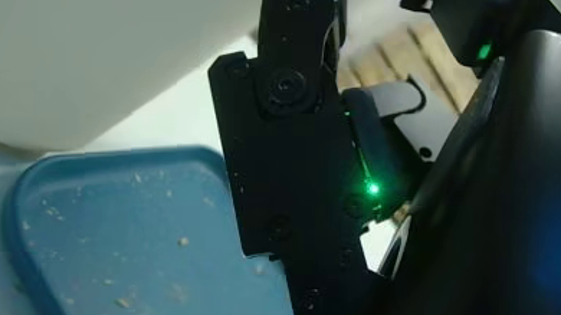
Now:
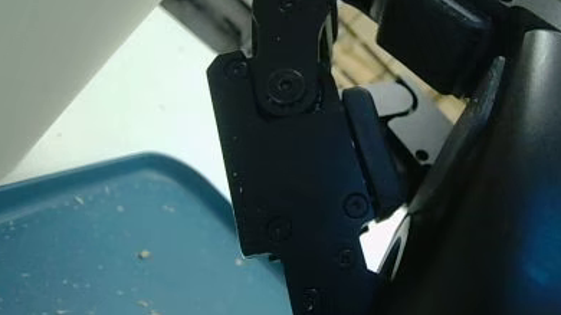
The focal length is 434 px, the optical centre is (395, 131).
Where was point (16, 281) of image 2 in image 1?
[76, 244]
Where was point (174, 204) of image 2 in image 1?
[214, 198]
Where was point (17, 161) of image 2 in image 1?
[98, 134]
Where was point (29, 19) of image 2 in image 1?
[152, 14]
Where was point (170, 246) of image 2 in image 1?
[205, 238]
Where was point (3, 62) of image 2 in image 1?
[119, 46]
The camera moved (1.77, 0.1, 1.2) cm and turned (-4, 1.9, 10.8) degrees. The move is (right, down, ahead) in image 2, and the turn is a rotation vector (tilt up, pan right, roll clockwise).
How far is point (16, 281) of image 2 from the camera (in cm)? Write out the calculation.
Match in image 1: (76, 244)
Lens distortion: too large to triangulate
Depth by eye ≈ 15.7 cm
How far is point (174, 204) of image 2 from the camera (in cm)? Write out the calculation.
Match in image 1: (214, 198)
Lens distortion: small
Corrected for the turn = (214, 198) rotated by (4, -1.9, -10.8) degrees = (212, 202)
Shift in x = 212 - 174 = 38 px
Pixels from centre = 212 - 395 = -183 px
Depth = (focal length · move right - pixels from centre · move ahead) / shift = (434 · 1.77 - (-183) · 1.2) / 38 = (768.18 - (-219.6)) / 38 = 987.78 / 38 = 26.0 cm
